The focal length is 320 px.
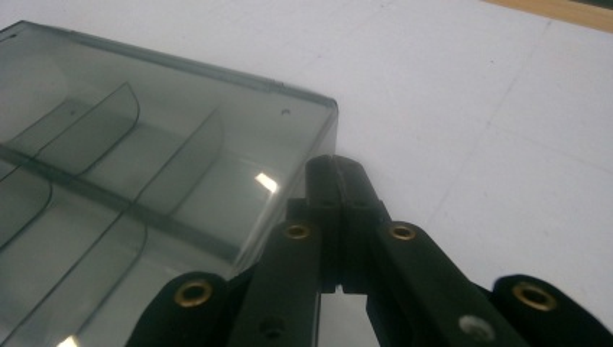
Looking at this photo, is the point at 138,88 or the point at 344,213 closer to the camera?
the point at 344,213

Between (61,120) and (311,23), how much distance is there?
191 millimetres

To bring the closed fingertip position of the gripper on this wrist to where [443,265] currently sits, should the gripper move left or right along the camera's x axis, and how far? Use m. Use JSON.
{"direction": "right", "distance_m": 0.018}

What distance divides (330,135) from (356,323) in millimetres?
99

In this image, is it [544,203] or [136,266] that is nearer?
[136,266]

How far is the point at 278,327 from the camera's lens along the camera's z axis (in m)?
0.049

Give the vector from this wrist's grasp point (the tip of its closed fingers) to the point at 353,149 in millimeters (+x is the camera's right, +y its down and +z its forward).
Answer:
(17, -19, 59)

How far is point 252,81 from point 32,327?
16.4cm

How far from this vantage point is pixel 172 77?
0.212m

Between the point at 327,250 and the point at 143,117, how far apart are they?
0.158 meters

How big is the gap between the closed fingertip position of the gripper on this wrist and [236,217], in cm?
4.7

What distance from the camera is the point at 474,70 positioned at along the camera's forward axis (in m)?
0.214

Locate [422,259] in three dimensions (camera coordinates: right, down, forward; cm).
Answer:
(2.3, 1.7, 6.3)

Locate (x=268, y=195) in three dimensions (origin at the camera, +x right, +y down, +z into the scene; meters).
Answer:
(-0.017, 0.011, 0.146)

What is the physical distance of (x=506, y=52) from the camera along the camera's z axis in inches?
8.92

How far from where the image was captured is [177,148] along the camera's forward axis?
172mm

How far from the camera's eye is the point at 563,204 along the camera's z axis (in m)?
0.147

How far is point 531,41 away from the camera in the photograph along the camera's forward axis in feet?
0.772

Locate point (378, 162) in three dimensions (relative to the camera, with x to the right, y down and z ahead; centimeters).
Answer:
(3.8, -0.5, 16.5)

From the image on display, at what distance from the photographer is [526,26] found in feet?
0.814

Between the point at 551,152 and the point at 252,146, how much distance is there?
161mm

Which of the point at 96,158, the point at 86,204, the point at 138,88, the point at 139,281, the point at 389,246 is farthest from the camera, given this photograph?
the point at 138,88

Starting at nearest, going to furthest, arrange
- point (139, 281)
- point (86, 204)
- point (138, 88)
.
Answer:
point (139, 281)
point (86, 204)
point (138, 88)

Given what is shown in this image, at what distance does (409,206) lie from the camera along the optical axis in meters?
0.148

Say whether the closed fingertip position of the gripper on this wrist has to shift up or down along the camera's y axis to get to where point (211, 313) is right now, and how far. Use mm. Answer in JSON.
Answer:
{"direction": "down", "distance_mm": 18}

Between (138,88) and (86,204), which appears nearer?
(86,204)

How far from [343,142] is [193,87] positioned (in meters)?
0.106
